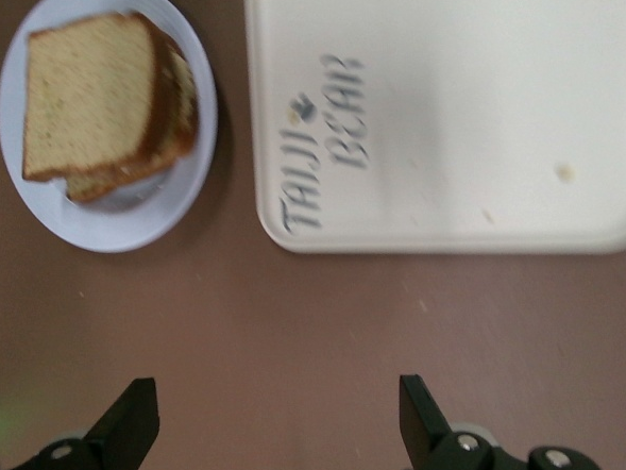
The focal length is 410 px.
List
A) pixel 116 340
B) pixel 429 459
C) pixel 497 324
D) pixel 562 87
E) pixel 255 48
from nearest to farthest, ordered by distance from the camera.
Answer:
pixel 429 459, pixel 562 87, pixel 497 324, pixel 255 48, pixel 116 340

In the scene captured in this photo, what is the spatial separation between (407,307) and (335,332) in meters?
0.061

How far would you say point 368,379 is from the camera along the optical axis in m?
0.329

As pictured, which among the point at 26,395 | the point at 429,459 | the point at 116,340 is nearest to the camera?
the point at 429,459

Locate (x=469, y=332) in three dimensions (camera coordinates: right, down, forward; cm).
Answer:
(11.5, 7.2, 30.5)

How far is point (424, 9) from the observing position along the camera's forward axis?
0.290 metres

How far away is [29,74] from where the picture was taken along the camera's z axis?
0.304m

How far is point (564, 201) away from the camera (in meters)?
0.276

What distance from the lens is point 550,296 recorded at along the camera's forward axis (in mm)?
287

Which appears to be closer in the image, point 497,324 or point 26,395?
point 497,324

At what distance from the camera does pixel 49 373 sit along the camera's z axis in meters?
0.426

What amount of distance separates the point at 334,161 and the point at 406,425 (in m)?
0.217

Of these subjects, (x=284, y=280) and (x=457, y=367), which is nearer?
(x=457, y=367)

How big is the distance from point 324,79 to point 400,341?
0.210m

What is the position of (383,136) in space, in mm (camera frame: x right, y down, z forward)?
(52, -73, 307)

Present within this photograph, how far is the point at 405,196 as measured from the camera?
30.6 centimetres

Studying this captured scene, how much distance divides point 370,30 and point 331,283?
194 millimetres

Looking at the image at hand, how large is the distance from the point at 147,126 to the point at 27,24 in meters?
0.185

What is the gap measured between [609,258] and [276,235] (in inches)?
9.24

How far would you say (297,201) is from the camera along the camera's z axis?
12.98 inches

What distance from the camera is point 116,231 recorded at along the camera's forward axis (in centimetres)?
34.9

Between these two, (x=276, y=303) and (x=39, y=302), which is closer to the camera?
(x=276, y=303)

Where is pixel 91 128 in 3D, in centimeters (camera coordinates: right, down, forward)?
(-15.9, -7.7, 29.0)
